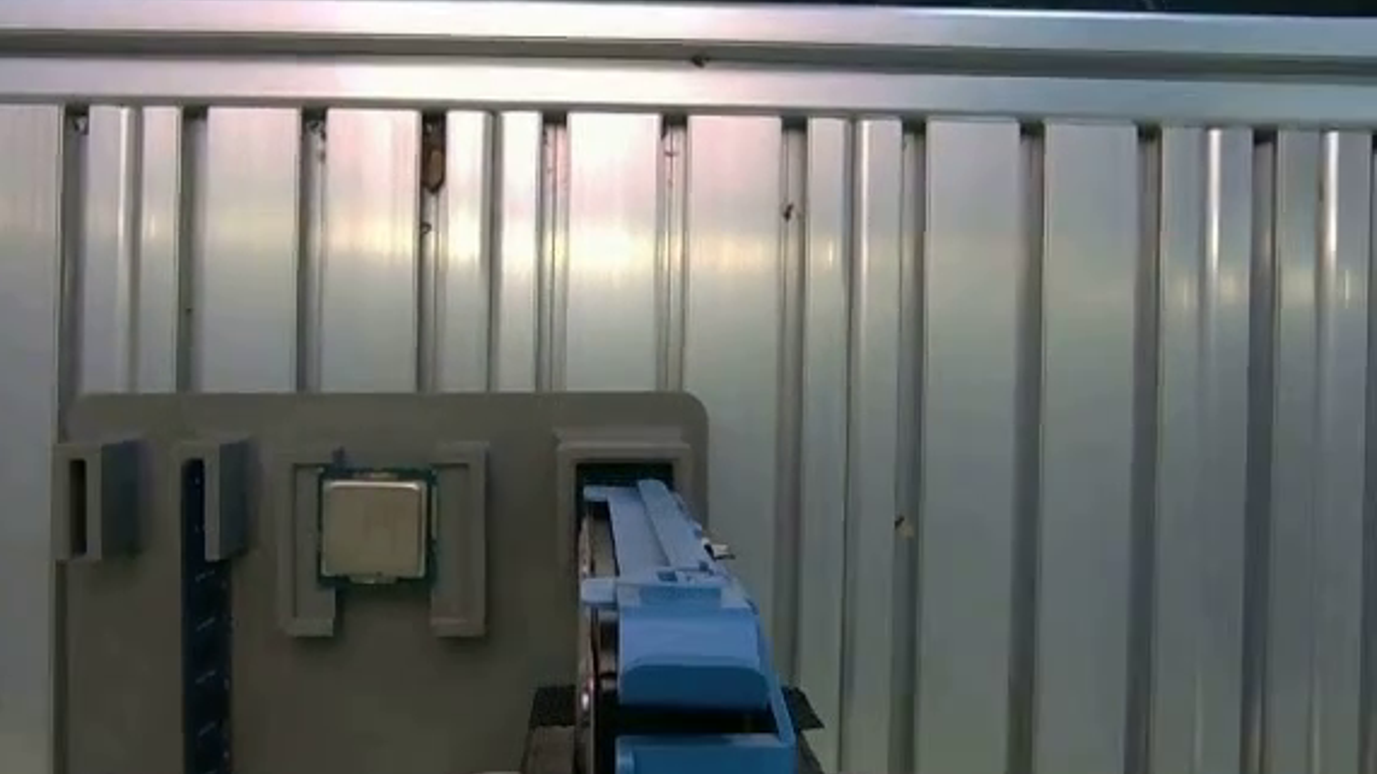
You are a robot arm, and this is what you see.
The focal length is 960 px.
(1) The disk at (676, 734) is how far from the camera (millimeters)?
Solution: About 115 mm.
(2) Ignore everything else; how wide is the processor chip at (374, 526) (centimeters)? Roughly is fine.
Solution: Roughly 3 cm.
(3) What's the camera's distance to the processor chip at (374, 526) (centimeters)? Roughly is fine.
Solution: Approximately 30 cm.
